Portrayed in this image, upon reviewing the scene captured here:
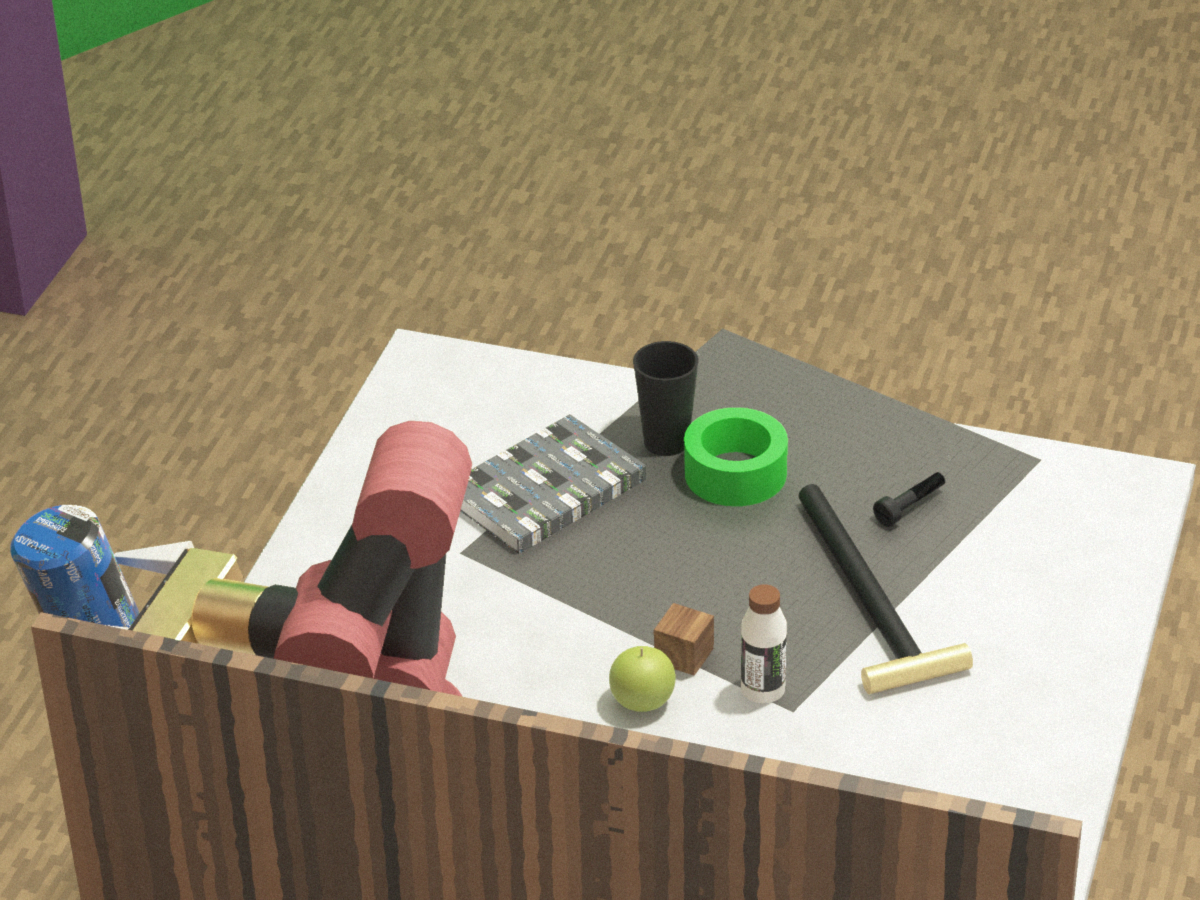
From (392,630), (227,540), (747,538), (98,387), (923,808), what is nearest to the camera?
(923,808)

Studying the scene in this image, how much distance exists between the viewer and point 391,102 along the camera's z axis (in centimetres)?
555.9

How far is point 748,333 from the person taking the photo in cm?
499.3

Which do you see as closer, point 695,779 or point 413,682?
point 695,779

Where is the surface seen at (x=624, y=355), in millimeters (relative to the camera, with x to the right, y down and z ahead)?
(39, -151, 4954)

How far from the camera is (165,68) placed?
5666mm

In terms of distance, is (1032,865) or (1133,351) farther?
(1133,351)

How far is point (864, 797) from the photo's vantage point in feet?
8.502

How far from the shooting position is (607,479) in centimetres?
333.4

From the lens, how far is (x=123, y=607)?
9.840 feet

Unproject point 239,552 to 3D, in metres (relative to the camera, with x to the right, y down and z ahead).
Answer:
(-0.533, 0.152, 4.594)

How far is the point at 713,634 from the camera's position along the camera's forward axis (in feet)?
10.293

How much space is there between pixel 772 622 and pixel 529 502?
1.268ft

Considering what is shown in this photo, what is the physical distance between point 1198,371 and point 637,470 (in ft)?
5.880

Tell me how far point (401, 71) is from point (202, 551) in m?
2.771

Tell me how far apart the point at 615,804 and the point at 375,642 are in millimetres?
301

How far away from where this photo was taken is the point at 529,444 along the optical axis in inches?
133.25
